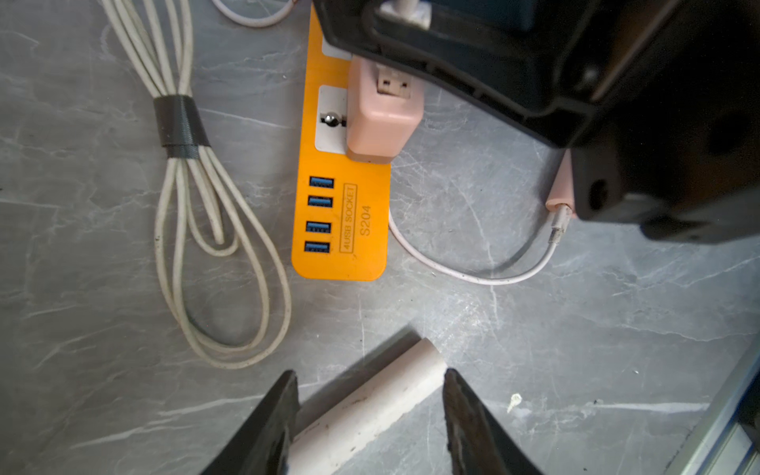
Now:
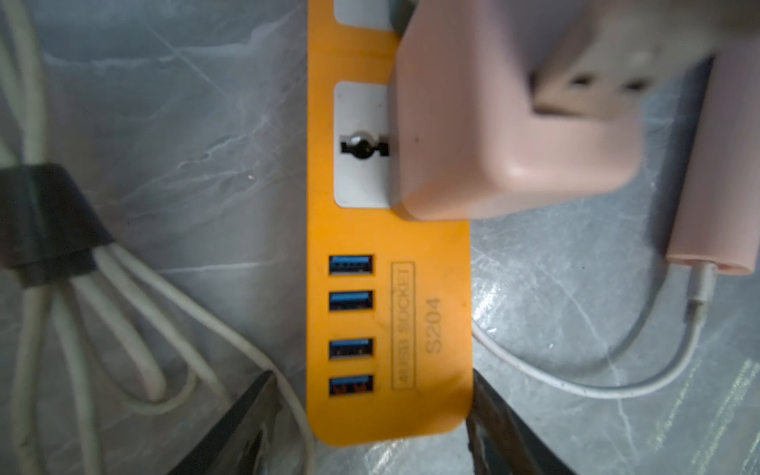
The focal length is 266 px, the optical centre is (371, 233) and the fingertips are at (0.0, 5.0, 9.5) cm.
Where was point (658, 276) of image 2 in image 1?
[540, 218]
